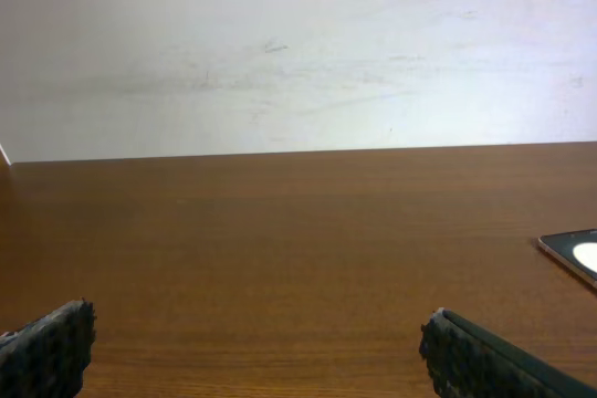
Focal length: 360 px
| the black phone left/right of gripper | Right. |
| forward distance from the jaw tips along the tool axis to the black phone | 9 inches. |
